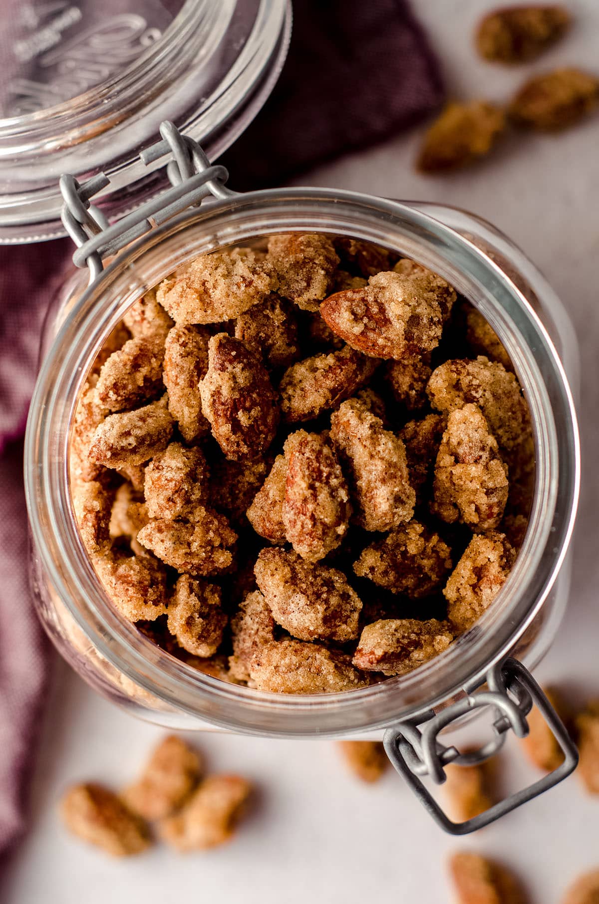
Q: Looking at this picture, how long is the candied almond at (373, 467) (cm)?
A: Roughly 2.3cm at its longest.
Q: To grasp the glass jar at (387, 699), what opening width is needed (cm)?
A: Looks like 10.2cm.
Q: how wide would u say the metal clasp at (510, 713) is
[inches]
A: Around 1.2in, I'd say.
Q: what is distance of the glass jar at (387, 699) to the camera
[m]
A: It's roughly 0.199m from the lens.
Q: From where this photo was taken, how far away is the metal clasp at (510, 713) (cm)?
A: It's about 19.3cm away.
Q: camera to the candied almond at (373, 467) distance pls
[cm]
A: I'd estimate 19.2cm.
